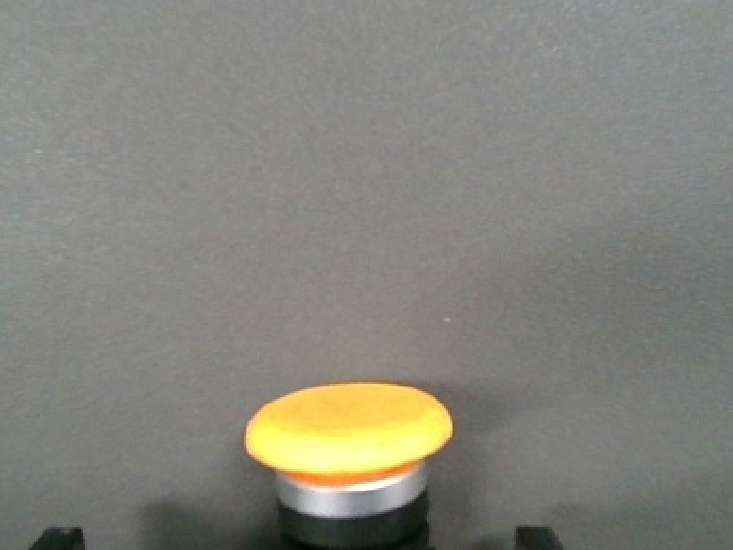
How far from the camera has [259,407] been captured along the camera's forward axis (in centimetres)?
16.1

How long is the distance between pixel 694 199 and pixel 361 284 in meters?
0.073

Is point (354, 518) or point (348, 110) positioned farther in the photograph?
point (348, 110)

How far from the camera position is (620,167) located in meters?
0.158

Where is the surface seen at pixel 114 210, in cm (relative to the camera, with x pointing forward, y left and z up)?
(15.8, 5.5, 1.4)

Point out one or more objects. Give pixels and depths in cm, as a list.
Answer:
- yellow button (348, 431): 13.4 cm

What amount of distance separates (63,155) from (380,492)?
0.321 feet

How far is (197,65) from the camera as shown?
0.156m

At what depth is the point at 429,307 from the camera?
0.159 m

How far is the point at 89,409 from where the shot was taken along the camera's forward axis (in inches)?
6.31

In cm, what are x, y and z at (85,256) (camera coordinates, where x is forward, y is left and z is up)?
(15.8, 6.2, 0.4)

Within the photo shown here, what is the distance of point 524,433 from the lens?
161 millimetres

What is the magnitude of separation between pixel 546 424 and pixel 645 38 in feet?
0.276

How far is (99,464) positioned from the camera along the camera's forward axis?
16.1 centimetres

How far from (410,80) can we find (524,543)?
9.6 cm

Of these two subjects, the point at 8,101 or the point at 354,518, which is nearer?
the point at 354,518

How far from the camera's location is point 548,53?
156 mm
